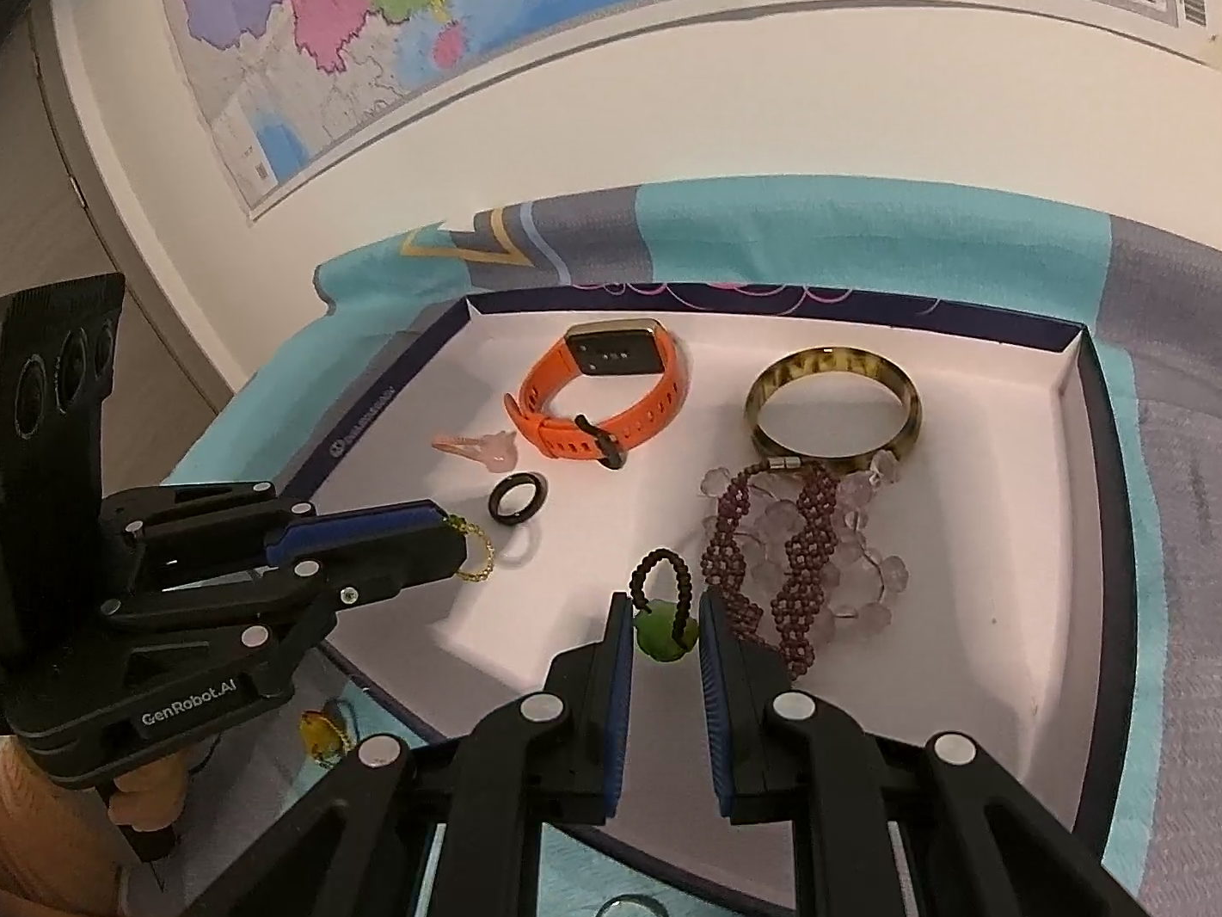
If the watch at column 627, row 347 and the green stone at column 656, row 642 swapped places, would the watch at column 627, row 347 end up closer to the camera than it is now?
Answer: yes
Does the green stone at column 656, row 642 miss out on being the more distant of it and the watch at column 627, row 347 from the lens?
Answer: yes
